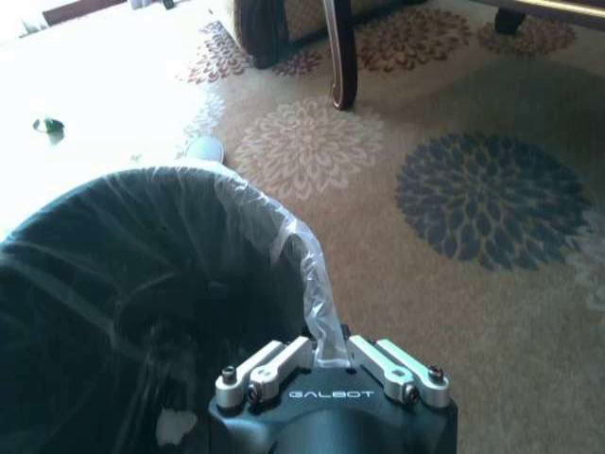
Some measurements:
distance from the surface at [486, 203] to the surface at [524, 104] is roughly 0.353 m
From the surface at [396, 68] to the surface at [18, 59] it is 2.709 m.
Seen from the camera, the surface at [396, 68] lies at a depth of 1.073 m.
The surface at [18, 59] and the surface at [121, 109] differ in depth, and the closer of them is the surface at [121, 109].
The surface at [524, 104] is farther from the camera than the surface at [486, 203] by 0.188 m.
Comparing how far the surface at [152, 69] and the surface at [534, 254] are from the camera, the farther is the surface at [152, 69].
